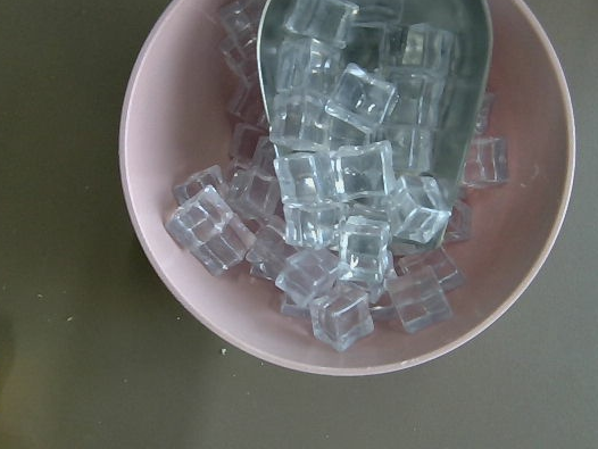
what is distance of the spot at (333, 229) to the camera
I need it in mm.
243 mm
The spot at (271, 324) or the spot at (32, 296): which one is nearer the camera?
the spot at (271, 324)
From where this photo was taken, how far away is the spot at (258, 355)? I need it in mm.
233 mm
